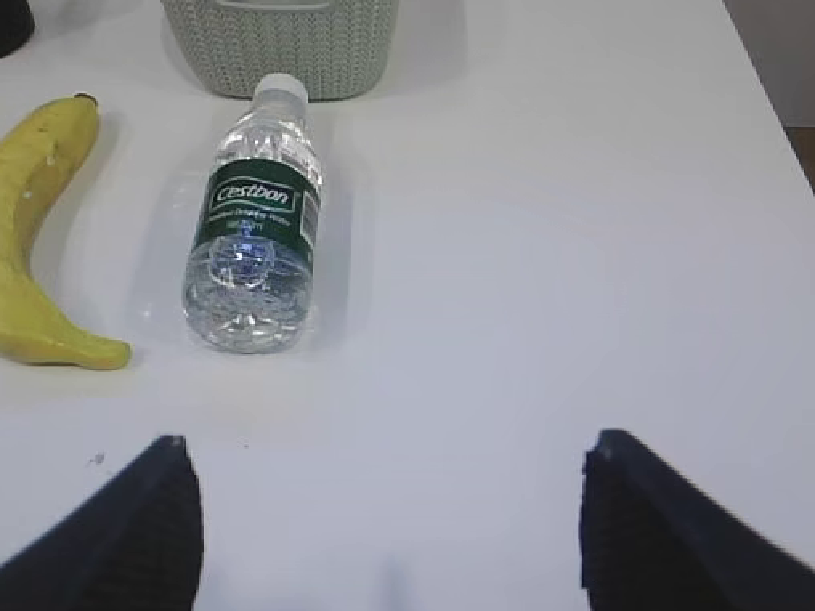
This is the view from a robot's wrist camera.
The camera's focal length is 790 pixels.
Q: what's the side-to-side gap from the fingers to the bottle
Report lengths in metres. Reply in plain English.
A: The horizontal offset in the image from the tool tip to the bottle is 0.057m to the left.
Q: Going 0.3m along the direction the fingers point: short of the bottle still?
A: No
